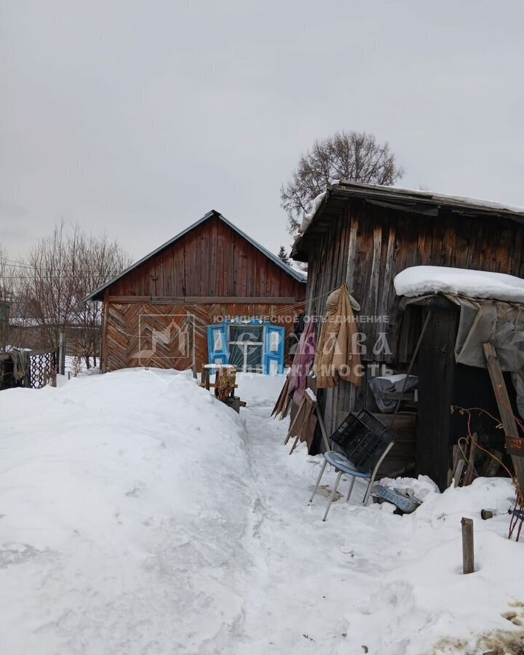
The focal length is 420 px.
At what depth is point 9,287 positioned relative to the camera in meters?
19.2

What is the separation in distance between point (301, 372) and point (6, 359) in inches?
350

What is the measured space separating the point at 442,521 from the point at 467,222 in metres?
4.17

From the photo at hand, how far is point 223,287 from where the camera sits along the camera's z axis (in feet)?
45.0

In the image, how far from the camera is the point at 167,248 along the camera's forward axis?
1366 centimetres

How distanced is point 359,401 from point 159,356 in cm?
915

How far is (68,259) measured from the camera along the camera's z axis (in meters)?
18.4

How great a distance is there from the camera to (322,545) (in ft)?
12.8

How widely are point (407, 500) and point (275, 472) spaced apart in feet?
6.31

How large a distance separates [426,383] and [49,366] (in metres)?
12.0

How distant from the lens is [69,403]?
253 inches

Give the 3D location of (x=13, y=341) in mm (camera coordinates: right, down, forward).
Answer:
(-9545, 545, 16031)

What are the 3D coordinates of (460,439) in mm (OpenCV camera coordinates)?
(2164, 1219, 4555)

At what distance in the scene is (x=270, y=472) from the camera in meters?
5.86

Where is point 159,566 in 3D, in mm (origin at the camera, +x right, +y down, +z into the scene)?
(-710, 1661, 2900)

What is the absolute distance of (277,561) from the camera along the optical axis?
3518 millimetres

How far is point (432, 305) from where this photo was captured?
4883mm

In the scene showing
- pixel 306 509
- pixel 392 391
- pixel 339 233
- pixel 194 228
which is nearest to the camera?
pixel 306 509

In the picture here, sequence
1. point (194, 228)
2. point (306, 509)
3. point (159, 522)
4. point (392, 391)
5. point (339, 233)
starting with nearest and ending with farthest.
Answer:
point (159, 522) → point (306, 509) → point (392, 391) → point (339, 233) → point (194, 228)

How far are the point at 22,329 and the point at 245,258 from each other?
987 cm

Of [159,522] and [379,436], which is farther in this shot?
[379,436]

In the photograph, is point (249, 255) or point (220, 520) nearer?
point (220, 520)

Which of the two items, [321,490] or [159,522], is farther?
[321,490]
